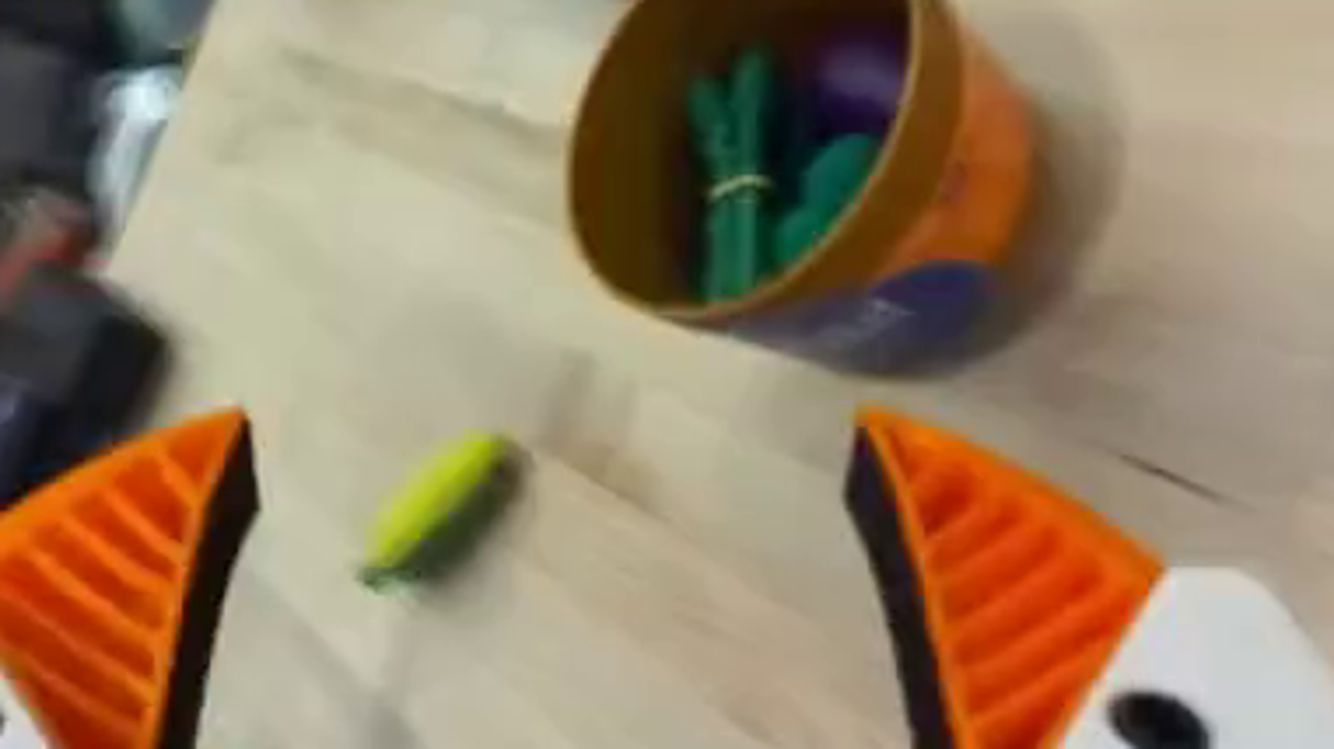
Give your best guess for how wide the vegetable is. Measure in mm. Number only.
46
Tell me the distance between the camera and the bucket. Measure in mm. Number only.
448
Determine the length of the vegetable. Measure in mm. Number only.
93
How far back from the lens is the vegetable in mm? Number only.
570
